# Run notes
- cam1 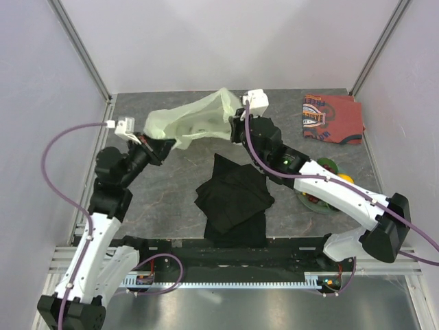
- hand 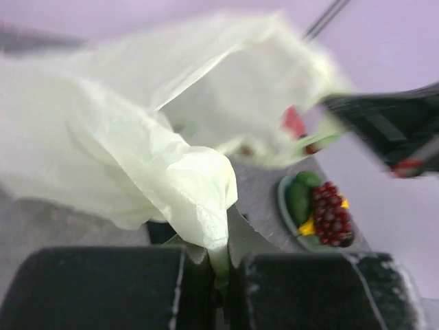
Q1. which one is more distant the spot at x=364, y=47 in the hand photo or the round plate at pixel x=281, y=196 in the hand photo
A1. the spot at x=364, y=47 in the hand photo

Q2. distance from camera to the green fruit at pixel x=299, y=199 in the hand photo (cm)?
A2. approx. 61.6 centimeters

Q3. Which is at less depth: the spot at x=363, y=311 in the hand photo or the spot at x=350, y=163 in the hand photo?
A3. the spot at x=363, y=311 in the hand photo

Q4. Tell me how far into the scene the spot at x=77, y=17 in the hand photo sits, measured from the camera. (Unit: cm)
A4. approx. 52.9 centimeters

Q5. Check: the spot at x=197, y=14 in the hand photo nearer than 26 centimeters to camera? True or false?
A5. false

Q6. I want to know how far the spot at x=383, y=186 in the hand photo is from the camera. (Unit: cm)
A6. approx. 77.8 centimeters

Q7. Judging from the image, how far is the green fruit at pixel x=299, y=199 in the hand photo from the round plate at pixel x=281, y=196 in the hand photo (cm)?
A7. approx. 4.4 centimeters

